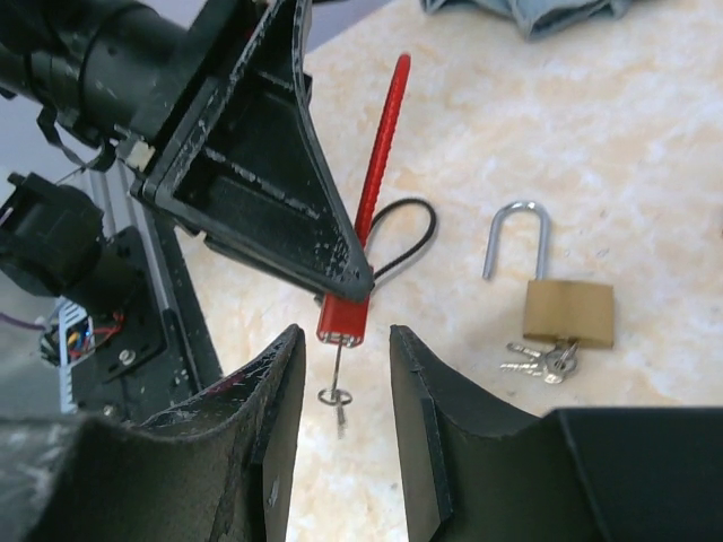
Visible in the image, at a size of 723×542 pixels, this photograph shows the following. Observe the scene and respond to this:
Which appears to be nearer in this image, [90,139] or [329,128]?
[90,139]

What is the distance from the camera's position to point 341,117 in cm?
53.0

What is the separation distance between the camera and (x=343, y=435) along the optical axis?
324 mm

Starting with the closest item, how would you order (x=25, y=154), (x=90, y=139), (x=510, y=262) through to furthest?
(x=90, y=139)
(x=510, y=262)
(x=25, y=154)

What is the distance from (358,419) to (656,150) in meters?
0.331

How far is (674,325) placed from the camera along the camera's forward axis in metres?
0.293

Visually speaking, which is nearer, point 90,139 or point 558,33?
point 90,139

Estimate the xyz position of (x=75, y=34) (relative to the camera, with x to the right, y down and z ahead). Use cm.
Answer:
(-10.8, -9.0, 16.5)

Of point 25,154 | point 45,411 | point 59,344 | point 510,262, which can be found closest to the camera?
point 510,262

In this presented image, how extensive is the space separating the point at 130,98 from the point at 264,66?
0.175 feet

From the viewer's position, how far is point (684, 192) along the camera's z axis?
34.1 cm

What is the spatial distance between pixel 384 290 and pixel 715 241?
0.246m

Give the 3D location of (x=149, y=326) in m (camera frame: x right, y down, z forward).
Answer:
(-0.208, 0.051, 0.432)

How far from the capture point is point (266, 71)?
0.540 feet

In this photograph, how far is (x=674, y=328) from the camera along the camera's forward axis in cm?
29.2

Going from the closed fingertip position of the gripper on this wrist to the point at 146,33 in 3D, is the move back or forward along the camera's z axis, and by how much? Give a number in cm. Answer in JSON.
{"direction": "forward", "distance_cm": 2.0}

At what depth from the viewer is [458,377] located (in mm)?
96

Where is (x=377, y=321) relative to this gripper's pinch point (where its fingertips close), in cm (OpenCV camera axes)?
(1.7, 1.8, 21.7)

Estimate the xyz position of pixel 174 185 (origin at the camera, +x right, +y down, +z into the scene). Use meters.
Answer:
(-0.063, -0.030, 0.149)

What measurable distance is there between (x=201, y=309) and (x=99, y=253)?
0.109m

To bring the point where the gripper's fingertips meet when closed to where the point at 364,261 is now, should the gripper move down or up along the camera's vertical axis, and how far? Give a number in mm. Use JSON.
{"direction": "up", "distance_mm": 25}

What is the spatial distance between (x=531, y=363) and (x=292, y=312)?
20.5 centimetres

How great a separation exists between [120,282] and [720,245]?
0.518 metres

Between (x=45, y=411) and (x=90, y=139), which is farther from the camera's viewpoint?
(x=45, y=411)

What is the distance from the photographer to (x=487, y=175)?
41.2 cm

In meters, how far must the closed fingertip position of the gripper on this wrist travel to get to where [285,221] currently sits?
0.051

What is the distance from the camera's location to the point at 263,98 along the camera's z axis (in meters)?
0.170
